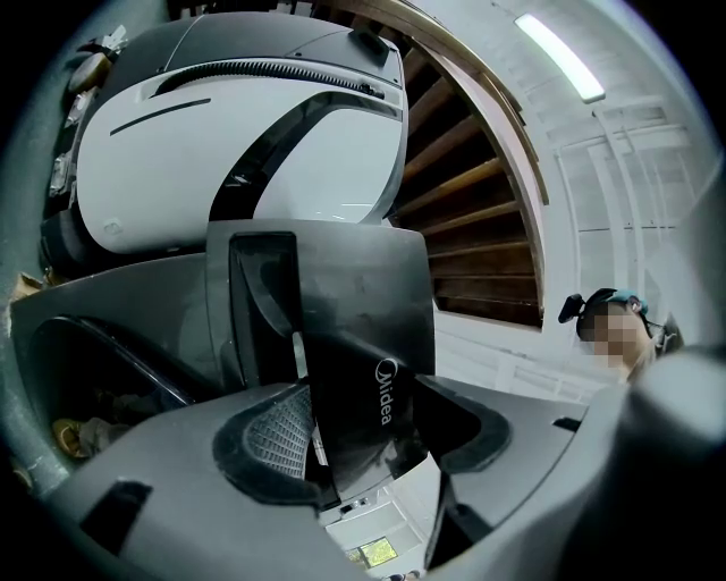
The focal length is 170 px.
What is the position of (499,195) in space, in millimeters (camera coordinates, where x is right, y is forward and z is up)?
(855, 804, 592)

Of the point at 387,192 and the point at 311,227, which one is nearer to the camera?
the point at 311,227

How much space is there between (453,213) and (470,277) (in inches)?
24.48

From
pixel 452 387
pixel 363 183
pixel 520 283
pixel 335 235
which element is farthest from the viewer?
pixel 520 283

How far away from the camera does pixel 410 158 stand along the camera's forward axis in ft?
3.425

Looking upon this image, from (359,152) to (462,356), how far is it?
217.7 cm

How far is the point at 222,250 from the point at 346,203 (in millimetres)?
387

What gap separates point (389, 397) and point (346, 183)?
409mm

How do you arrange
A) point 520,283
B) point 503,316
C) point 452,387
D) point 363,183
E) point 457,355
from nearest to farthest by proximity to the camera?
point 452,387 < point 363,183 < point 520,283 < point 503,316 < point 457,355

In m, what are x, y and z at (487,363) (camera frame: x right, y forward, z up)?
(1.299, 1.454, -0.742)

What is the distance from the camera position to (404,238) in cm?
10.7

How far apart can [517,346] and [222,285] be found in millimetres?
1787

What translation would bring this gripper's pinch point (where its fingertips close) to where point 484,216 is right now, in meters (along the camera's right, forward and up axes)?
(0.861, 0.882, 0.583)

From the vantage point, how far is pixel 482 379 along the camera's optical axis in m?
1.512

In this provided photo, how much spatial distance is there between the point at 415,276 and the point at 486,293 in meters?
1.685

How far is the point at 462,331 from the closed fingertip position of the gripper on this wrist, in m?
1.889

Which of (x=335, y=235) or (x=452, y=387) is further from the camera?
(x=335, y=235)

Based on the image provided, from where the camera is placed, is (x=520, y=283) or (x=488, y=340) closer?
(x=520, y=283)

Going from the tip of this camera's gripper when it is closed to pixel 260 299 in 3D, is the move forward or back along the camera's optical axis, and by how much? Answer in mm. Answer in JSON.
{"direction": "back", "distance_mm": 24}

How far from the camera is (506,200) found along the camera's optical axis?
773mm

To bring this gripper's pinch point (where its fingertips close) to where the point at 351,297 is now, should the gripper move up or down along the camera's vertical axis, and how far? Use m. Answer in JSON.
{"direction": "up", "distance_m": 0.050}

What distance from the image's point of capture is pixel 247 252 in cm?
8.4

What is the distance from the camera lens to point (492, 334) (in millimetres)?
1320

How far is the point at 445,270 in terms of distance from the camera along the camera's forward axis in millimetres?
1639

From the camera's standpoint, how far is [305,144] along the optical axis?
0.866 ft

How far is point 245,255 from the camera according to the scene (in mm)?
84

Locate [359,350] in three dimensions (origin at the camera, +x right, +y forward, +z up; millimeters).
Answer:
(-1, 94, -33)
